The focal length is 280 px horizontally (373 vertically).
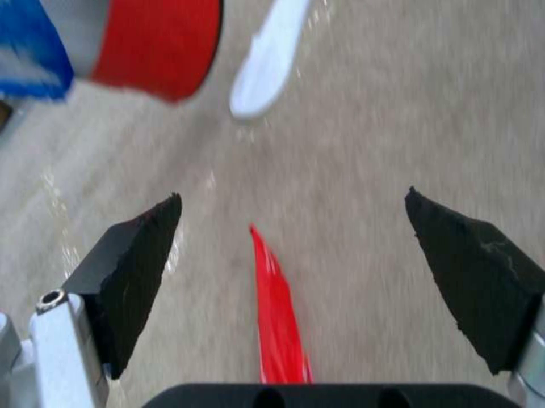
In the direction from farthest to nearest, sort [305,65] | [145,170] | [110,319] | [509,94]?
[145,170] > [305,65] > [509,94] > [110,319]

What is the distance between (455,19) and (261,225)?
307mm

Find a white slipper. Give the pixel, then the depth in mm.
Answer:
[269,56], 476 mm

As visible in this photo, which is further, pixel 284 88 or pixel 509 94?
pixel 284 88

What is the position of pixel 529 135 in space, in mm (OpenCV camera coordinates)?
(234, -47, 251)

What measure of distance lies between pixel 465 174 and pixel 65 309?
31.0cm

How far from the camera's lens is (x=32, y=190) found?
759mm

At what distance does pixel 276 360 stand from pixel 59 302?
0.633 ft

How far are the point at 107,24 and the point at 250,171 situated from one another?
0.688ft

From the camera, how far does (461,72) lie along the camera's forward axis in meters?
0.31

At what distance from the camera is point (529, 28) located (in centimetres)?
29.1

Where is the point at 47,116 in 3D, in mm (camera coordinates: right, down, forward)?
(-806, -235, 976)

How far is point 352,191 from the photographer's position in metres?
0.31

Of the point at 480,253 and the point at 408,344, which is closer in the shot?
the point at 480,253

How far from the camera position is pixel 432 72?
0.32 m

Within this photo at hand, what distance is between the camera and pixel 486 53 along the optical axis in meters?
0.30

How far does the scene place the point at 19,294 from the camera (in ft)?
1.89

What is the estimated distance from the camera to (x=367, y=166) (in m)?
0.32
